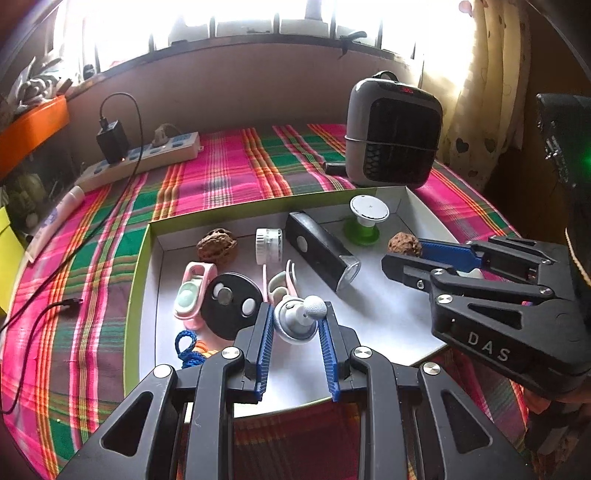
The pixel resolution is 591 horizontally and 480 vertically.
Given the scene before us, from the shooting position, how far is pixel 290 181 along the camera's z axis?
0.265 m

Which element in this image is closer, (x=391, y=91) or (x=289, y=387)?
(x=289, y=387)

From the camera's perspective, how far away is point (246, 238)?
193 millimetres

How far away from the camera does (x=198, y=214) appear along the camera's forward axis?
0.167 metres

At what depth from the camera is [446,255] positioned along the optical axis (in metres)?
0.134

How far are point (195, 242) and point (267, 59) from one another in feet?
1.454

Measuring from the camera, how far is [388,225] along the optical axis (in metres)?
0.215

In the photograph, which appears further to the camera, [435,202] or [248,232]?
[435,202]

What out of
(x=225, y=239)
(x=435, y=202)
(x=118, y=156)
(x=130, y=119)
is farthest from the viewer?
(x=130, y=119)

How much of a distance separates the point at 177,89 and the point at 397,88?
0.428 metres

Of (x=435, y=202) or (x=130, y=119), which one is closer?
(x=435, y=202)

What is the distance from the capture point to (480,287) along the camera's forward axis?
0.076 m

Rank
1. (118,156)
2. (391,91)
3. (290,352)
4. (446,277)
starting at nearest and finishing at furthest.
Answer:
(446,277) → (290,352) → (391,91) → (118,156)

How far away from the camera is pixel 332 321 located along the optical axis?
0.322ft

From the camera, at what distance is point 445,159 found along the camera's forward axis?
0.607 m

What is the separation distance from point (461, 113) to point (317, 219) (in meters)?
0.671

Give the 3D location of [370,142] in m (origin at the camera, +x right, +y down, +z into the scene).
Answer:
(0.079, -0.103, 0.215)

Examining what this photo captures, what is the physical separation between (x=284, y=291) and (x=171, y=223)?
0.351 feet

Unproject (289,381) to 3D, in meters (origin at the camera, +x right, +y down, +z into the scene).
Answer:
(-0.004, 0.082, 0.114)

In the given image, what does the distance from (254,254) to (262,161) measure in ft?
0.589

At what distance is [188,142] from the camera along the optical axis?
1.034 ft

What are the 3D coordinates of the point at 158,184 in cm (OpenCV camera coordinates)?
(-19.0, -7.9, 26.9)

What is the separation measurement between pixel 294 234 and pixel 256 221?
0.034 metres
